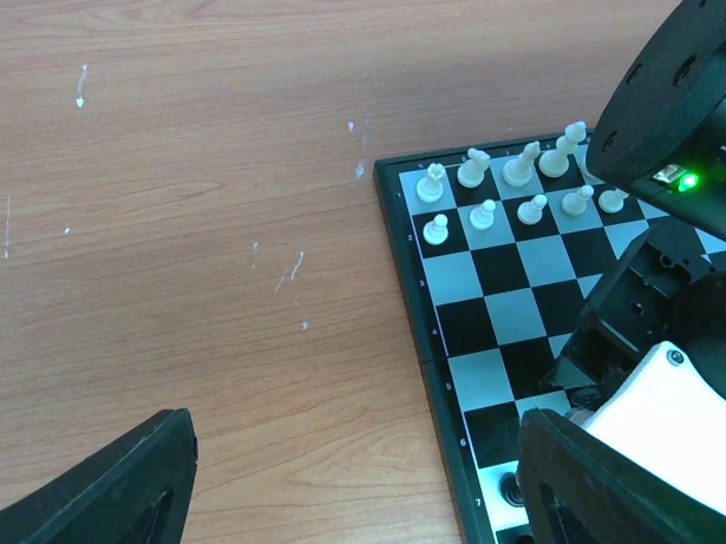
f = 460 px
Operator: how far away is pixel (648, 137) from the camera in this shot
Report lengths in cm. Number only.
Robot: 10.8
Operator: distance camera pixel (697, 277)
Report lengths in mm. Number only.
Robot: 198
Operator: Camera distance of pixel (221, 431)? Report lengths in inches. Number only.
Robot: 10.6
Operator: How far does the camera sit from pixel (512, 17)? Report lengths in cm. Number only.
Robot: 39.3
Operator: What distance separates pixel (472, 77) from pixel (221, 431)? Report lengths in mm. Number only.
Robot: 319
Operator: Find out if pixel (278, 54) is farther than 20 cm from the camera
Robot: yes
